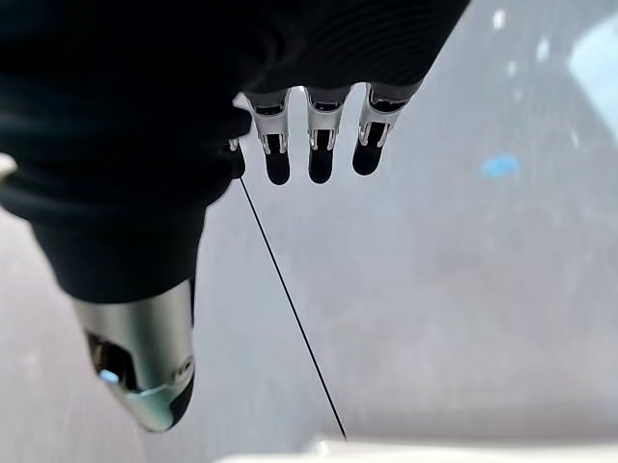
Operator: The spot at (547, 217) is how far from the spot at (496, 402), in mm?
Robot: Roughly 261 mm.
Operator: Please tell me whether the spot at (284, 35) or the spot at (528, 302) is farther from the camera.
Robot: The spot at (528, 302).
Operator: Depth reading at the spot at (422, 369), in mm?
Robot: Roughly 489 mm.
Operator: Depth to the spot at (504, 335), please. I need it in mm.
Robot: Roughly 419 mm.
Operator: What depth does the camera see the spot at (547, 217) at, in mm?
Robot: Roughly 393 mm.
